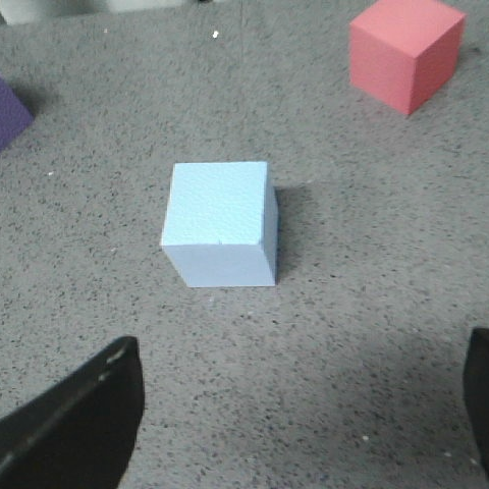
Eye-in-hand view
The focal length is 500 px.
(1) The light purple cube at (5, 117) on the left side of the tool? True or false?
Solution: true
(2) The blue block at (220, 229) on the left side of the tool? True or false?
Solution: true
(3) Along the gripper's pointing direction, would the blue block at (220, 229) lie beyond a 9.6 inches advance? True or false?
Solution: false
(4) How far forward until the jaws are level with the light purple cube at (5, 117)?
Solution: Close to 31.5 centimetres.
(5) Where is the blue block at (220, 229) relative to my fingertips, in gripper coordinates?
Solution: You'd move 5.2 centimetres left, 3.0 centimetres down and 17.5 centimetres forward.
